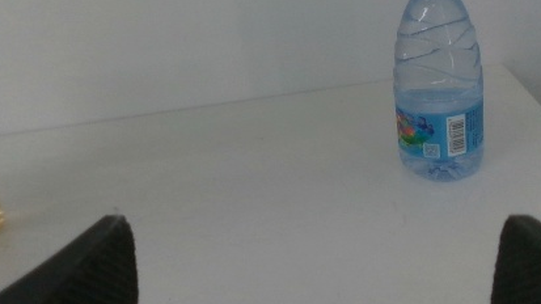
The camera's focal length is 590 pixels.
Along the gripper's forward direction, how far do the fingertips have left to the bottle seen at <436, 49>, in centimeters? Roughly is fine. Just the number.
29
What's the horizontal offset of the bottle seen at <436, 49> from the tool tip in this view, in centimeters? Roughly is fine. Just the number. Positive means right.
+10
